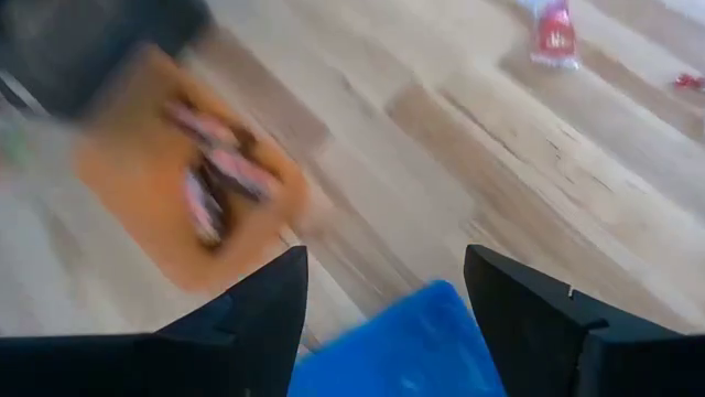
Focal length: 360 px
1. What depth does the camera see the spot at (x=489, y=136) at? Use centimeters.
29.3 centimeters
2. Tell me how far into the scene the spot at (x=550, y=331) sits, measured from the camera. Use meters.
0.067 meters
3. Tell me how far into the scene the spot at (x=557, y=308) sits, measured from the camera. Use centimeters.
6.7 centimeters
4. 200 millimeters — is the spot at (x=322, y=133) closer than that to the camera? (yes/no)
No
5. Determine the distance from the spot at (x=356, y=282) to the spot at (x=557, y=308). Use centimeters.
23.9 centimeters
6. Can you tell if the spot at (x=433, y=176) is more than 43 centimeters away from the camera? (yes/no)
No
